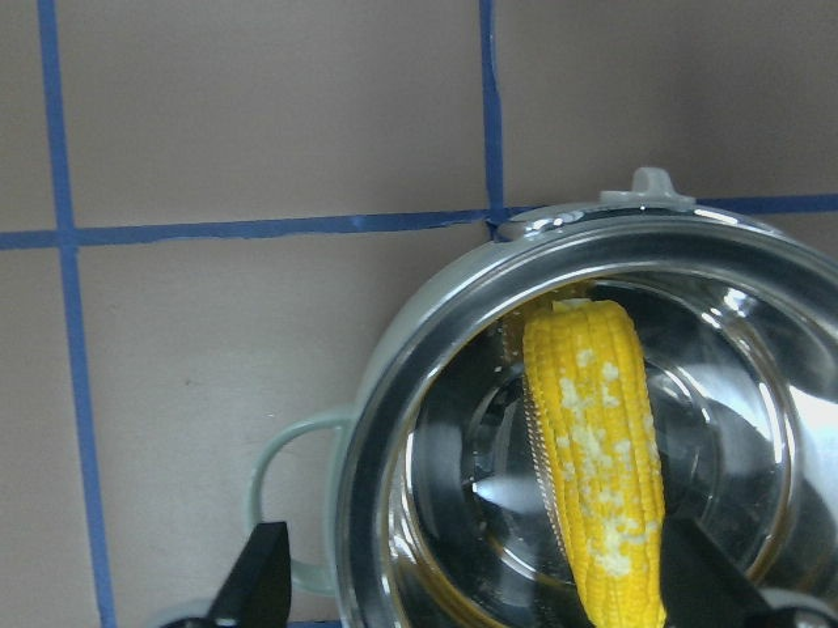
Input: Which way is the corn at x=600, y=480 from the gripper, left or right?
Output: Right
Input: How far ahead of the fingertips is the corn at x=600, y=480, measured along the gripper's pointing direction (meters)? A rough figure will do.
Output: ~0.11 meters
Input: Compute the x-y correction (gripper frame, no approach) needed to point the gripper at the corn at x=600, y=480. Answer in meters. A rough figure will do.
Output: Right: 0.07 meters / down: 0.03 meters
